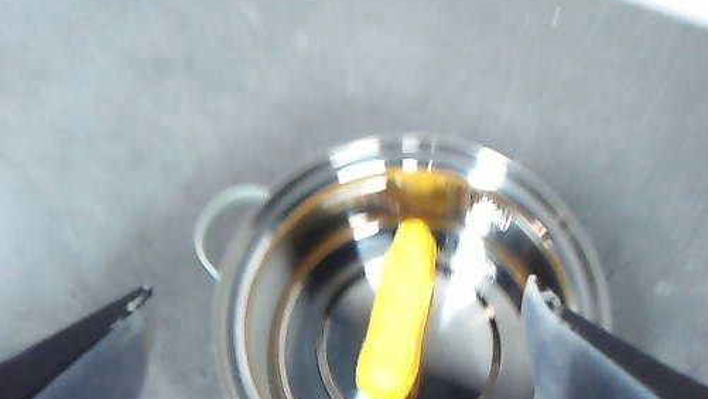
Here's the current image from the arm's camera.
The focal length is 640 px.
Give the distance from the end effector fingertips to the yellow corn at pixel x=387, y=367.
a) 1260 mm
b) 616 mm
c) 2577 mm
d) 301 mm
d)
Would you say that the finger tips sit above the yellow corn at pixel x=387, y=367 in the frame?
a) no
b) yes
b)
